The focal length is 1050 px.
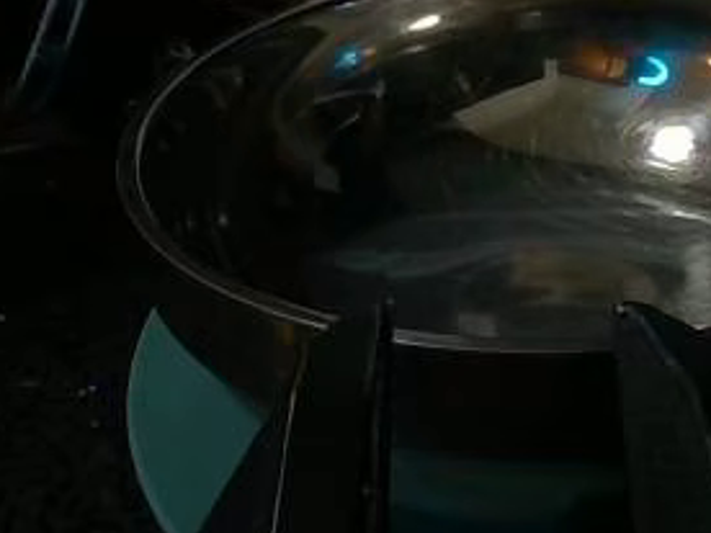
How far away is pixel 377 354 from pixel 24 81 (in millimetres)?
274

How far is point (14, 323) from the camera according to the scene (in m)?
0.302

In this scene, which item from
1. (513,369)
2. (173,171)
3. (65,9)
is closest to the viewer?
(513,369)

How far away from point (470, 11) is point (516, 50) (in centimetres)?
1.6

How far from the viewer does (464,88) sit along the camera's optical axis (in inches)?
10.16

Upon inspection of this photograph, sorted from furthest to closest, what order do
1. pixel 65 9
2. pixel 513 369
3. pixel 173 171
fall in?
1. pixel 65 9
2. pixel 173 171
3. pixel 513 369

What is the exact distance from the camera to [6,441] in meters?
0.261

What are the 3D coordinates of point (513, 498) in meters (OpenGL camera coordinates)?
(0.023, -0.033, -0.153)

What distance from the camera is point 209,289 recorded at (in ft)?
0.521

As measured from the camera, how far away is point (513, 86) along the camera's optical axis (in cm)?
25.7

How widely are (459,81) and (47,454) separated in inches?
5.32

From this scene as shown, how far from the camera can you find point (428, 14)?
26.4 cm

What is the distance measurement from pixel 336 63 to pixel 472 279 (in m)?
0.068

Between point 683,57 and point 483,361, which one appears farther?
point 683,57

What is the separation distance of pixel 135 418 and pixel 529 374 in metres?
0.121

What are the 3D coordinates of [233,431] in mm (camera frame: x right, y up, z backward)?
(-26, -35, -227)

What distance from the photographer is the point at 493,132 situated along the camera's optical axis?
0.828 feet

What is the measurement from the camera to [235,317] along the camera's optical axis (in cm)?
15.5

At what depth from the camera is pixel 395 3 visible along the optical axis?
26.4cm

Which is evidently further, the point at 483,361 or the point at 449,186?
the point at 449,186

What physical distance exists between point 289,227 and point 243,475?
155mm

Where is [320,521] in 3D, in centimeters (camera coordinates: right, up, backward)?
(-0.2, -1.8, -7.7)

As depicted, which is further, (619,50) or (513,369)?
(619,50)
